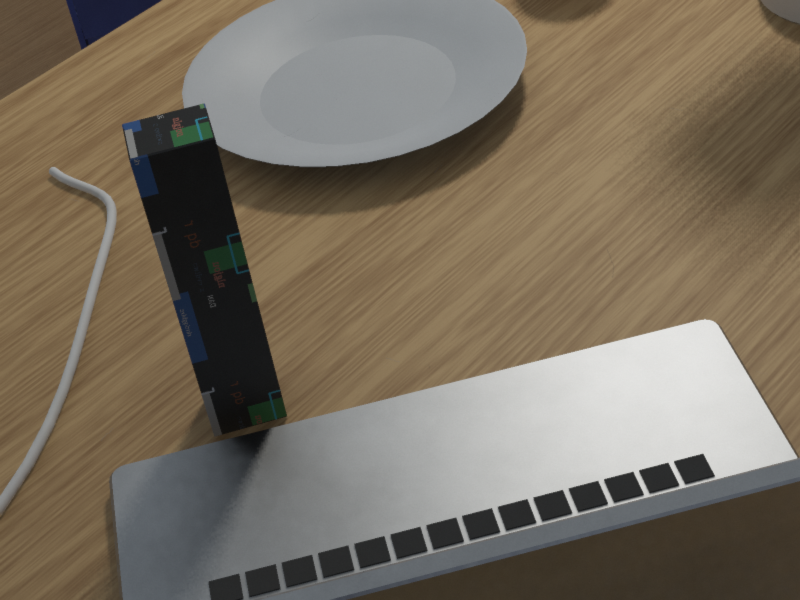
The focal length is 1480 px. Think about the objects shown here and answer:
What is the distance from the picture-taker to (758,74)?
1.049 metres

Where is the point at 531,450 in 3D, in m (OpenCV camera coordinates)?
(0.070, 0.080, 0.789)

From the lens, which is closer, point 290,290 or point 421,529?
point 421,529

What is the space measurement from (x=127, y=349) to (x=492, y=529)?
11.18 inches

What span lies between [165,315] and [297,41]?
31.3 centimetres

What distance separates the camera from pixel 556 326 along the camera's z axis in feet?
2.880

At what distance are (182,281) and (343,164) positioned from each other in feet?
0.805

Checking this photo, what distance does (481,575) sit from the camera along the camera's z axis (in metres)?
0.481

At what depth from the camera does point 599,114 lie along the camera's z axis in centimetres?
103.8

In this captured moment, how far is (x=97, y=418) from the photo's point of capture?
0.871 m

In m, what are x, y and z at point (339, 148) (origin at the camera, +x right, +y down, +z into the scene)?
(-0.042, -0.106, 1.037)

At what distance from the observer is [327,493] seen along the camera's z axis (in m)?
0.785

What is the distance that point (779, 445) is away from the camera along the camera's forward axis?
2.520ft

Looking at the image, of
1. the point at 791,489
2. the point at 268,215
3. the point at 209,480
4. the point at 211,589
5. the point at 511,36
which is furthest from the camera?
the point at 511,36

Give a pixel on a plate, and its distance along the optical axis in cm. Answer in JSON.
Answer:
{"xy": [354, 77], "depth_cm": 111.1}

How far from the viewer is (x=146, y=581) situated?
756 millimetres

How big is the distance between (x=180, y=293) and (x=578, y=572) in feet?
1.123

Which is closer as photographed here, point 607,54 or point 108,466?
point 108,466
